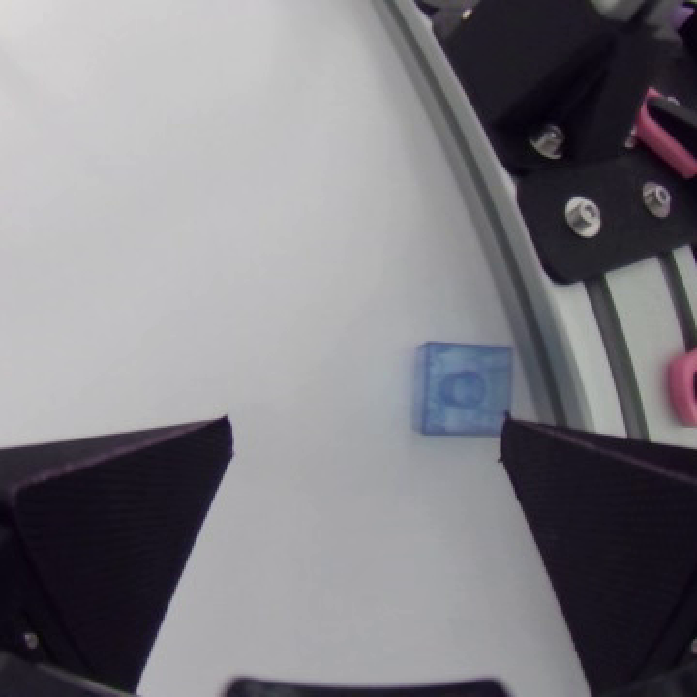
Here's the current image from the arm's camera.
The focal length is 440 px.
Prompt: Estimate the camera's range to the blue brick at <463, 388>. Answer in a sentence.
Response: The camera sees the blue brick at <463, 388> at a depth of 0.145 meters.

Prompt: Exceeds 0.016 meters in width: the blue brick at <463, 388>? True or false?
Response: true

